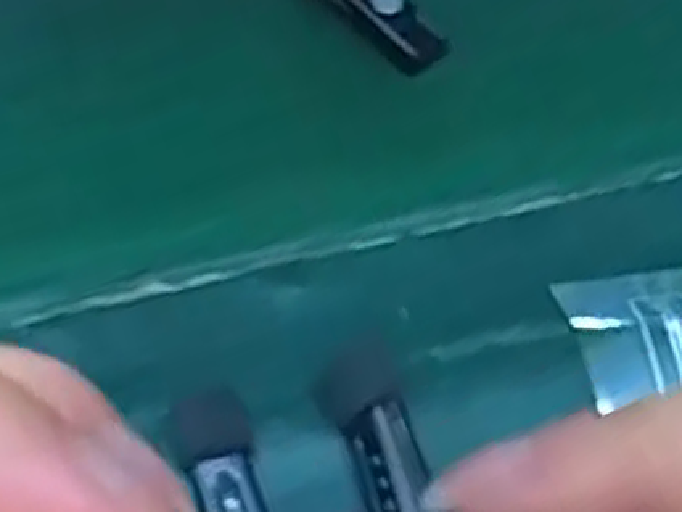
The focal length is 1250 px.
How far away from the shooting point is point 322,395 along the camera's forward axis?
343 millimetres

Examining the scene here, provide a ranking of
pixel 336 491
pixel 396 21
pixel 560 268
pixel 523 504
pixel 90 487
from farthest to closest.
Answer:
pixel 396 21 → pixel 560 268 → pixel 336 491 → pixel 523 504 → pixel 90 487

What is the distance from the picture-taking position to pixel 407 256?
14.62 inches

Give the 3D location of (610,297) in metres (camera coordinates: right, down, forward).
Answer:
(0.076, 0.012, 0.351)

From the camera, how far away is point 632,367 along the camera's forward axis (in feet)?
1.100

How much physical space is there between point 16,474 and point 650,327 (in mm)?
283

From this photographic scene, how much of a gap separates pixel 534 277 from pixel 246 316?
84mm

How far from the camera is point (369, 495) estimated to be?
32.7 centimetres

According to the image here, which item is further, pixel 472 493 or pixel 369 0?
pixel 369 0

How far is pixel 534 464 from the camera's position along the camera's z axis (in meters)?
0.117

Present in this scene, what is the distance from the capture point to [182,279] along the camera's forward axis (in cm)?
37.5

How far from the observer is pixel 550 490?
4.57 inches

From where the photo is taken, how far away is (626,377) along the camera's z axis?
33.5cm

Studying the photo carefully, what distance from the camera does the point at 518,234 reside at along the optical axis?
382 millimetres

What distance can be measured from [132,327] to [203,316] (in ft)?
0.067

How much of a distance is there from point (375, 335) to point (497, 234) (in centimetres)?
5.8

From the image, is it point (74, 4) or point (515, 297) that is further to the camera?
point (74, 4)

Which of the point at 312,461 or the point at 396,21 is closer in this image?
the point at 312,461

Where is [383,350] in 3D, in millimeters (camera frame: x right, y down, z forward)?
(12, 26, 348)

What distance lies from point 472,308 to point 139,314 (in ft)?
0.314

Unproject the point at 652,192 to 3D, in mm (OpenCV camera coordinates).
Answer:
(97, -20, 389)

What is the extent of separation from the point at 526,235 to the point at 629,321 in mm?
49

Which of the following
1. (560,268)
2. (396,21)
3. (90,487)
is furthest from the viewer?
(396,21)
